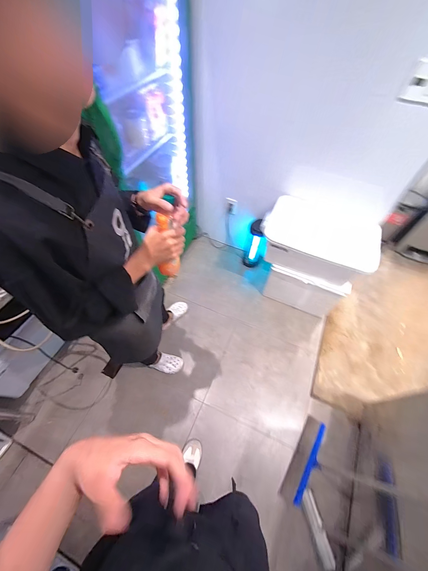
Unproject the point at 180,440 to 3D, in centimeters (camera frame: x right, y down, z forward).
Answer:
(-18.1, 83.0, 125.4)

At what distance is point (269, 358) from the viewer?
1.501m

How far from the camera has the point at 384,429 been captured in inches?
42.63

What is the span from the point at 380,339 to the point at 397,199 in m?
0.914

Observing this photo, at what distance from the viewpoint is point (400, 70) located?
3.250 feet

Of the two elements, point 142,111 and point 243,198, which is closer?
point 142,111

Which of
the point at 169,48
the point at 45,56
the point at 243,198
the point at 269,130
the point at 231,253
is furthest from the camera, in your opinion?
the point at 231,253

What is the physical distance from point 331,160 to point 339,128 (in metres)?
0.155

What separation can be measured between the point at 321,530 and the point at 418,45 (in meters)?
2.053

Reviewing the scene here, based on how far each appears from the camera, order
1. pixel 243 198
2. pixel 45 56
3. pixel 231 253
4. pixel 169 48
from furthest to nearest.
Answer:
pixel 231 253
pixel 243 198
pixel 169 48
pixel 45 56

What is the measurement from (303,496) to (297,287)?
107.0 centimetres

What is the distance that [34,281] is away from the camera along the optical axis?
0.403 metres

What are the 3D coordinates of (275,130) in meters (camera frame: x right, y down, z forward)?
(0.376, -0.937, 1.419)

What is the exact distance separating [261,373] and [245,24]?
180.6 cm

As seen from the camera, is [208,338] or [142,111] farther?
[208,338]

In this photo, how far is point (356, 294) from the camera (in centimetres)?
174.4

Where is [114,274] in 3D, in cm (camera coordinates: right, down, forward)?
(-26.0, -2.8, 61.2)

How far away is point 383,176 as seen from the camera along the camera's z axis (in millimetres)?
1223

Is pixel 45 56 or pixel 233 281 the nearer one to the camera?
pixel 45 56

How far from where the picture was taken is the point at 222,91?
1282mm

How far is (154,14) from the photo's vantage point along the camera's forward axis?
36.87 inches

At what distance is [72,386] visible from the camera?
4.514 ft

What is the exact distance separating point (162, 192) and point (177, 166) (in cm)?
99.7
